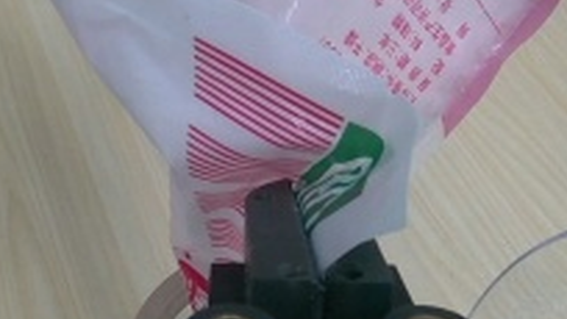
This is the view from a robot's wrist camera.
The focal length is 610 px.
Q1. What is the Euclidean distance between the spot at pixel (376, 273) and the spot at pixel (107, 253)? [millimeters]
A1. 213 millimeters

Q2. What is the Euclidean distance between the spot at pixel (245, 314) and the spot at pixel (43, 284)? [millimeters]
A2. 213 millimeters

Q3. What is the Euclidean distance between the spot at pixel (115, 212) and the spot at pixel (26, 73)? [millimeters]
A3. 99 millimeters

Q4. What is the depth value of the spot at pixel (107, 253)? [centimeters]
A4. 27.3 centimeters

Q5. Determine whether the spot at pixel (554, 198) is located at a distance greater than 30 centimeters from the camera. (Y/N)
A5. Y

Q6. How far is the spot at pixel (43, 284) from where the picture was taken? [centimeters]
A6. 25.7 centimeters

